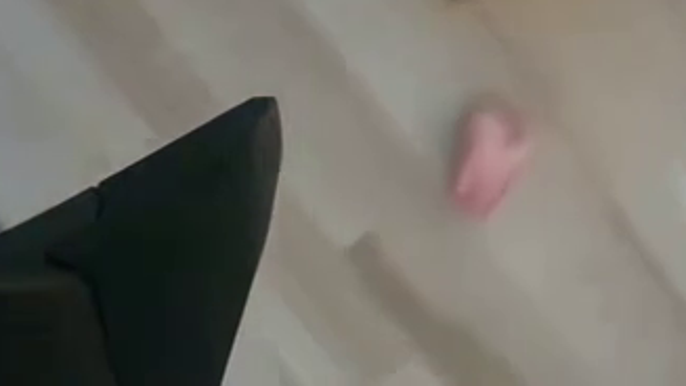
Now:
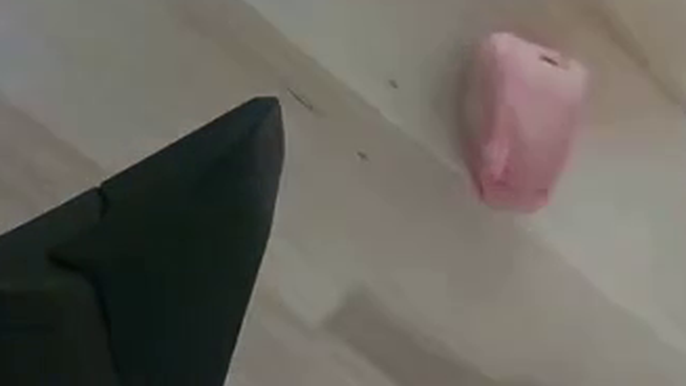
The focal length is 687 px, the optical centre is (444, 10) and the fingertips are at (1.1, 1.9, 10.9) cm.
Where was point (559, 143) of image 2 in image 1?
[504, 182]
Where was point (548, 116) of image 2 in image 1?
[502, 164]
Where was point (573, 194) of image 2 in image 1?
[509, 214]
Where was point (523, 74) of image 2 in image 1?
[491, 137]
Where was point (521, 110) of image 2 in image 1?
[486, 156]
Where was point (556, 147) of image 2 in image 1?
[502, 185]
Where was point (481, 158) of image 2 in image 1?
[456, 179]
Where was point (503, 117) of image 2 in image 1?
[473, 159]
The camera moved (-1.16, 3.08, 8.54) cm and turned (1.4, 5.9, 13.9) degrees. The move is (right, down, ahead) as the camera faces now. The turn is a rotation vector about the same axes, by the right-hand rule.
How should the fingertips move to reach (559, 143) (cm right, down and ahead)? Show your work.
In image 1: (504, 182)
Lens distortion: small
Without the rotation = (504, 182) rotated by (-1.4, -5.9, -13.9) degrees = (475, 188)
Parallax in x = 475 - 559 = -84 px
Pixels from centre = 475 - 444 = 31 px
Depth = (focal length · move right - pixels from centre · move ahead) / parallax = (687 · (-1.16) - 31 · 8.54) / (-84) = (-796.92 - 264.74) / (-84) = -1061.66 / (-84) = 12.6 cm
Right of the camera = (x - centre x) · depth / focal length = (559 - 444) · 12.6 / 687 = 2.1 cm
Down from the camera = (y - centre y) · depth / focal length = (143 - 10) · 12.6 / 687 = 2.4 cm
From the fingertips = (right, down, depth) - fingertips = (2.1, 2.4, 12.6) - (1.1, 1.9, 10.9) = (1.0, 0.5, 1.7) cm
Between the fingers? maybe
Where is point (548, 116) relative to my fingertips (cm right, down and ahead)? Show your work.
In image 1: (502, 164)
Lens distortion: small
Without the rotation = (502, 164) rotated by (-1.4, -5.9, -13.9) degrees = (469, 171)
Parallax in x = 469 - 548 = -79 px
Pixels from centre = 469 - 444 = 25 px
Depth = (focal length · move right - pixels from centre · move ahead) / parallax = (687 · (-1.16) - 25 · 8.54) / (-79) = (-796.92 - 213.5) / (-79) = -1010.42 / (-79) = 12.8 cm
Right of the camera = (x - centre x) · depth / focal length = (548 - 444) · 12.8 / 687 = 1.9 cm
Down from the camera = (y - centre y) · depth / focal length = (116 - 10) · 12.8 / 687 = 2.0 cm
From the fingertips = (right, down, depth) - fingertips = (1.9, 2.0, 12.8) - (1.1, 1.9, 10.9) = (0.8, 0.1, 1.9) cm
Between the fingers? no
